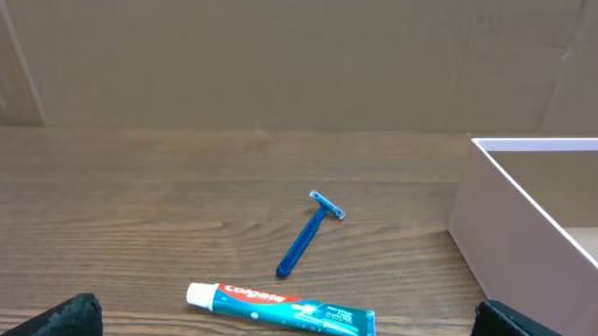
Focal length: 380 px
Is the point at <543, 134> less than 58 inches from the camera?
yes
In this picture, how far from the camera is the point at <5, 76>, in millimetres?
Close to 581 millimetres.
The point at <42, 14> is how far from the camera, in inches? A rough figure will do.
About 21 inches from the camera.
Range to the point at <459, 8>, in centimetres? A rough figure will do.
Its depth is about 53 centimetres.
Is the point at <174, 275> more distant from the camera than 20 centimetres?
yes
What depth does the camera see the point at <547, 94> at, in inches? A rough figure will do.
It's about 23 inches away.
